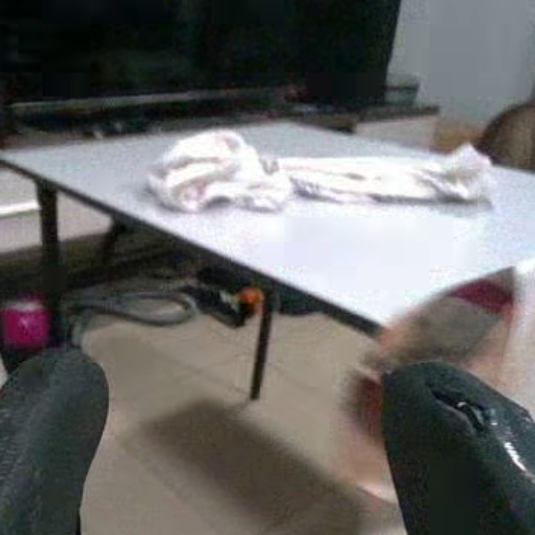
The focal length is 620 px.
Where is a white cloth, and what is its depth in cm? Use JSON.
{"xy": [212, 168], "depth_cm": 74.3}
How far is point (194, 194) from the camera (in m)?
0.736
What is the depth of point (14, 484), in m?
0.065
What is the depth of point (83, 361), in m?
0.097
